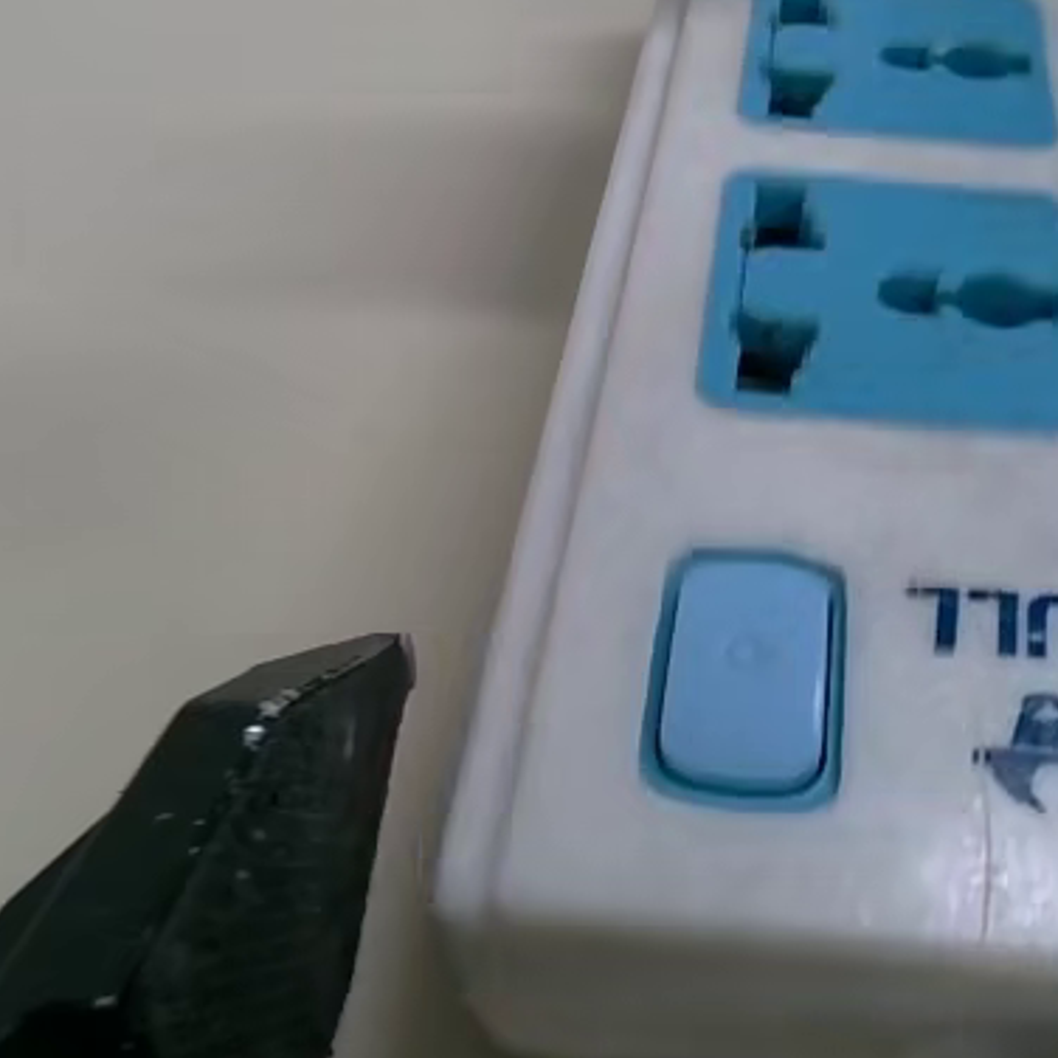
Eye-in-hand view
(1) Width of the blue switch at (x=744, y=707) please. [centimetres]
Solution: about 1.2 cm
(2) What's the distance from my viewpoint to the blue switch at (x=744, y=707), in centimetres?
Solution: about 7.4 cm
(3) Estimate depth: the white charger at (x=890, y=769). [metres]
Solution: about 0.072 m
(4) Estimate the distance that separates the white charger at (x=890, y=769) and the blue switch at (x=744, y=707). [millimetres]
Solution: about 10 mm
